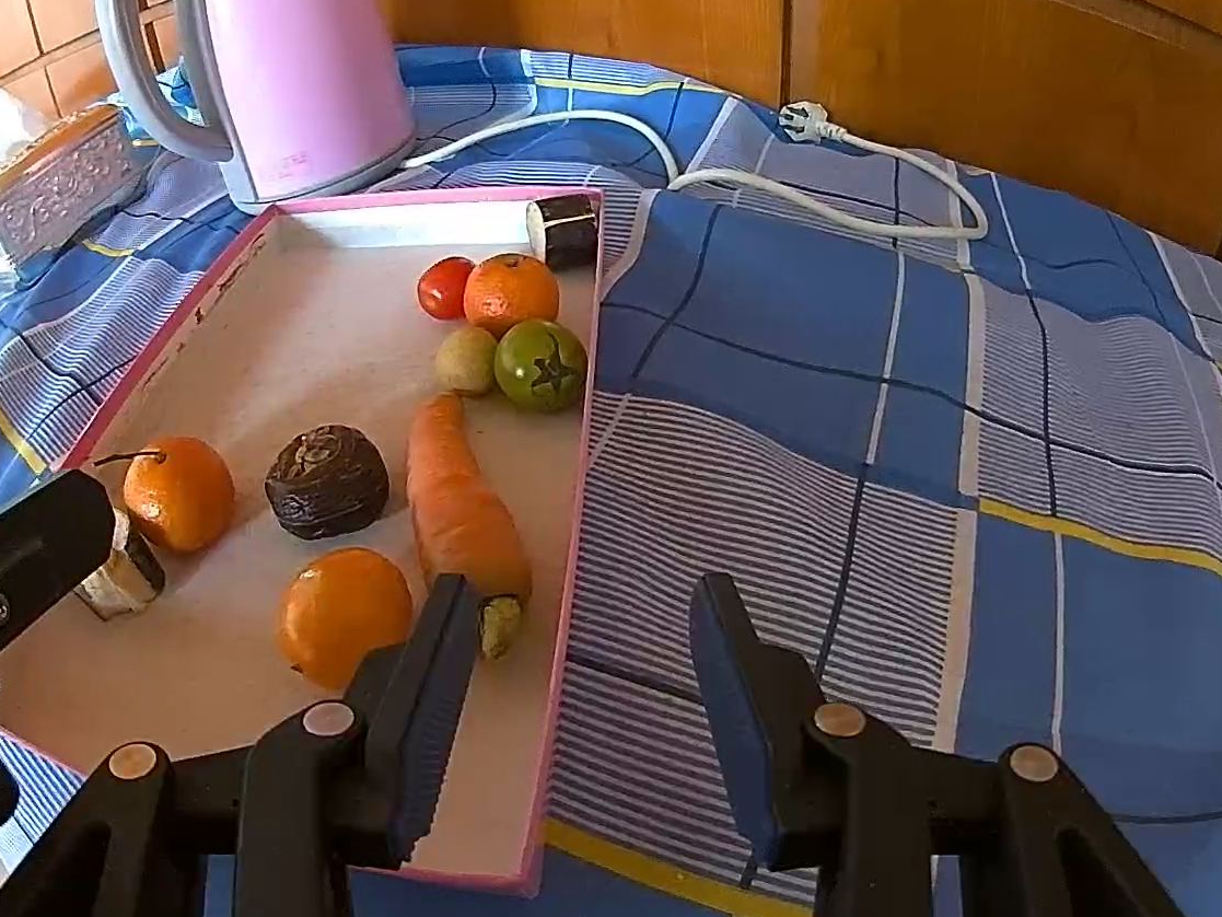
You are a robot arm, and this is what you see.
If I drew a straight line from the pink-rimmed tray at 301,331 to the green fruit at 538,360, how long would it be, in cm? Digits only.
13.2
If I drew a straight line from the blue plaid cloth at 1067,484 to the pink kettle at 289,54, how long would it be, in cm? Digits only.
45.2
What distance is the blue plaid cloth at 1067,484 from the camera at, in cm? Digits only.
20.7
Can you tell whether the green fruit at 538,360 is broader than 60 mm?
Nope
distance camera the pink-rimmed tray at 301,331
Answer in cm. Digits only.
28.9
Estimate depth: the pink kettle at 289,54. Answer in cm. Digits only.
33.5
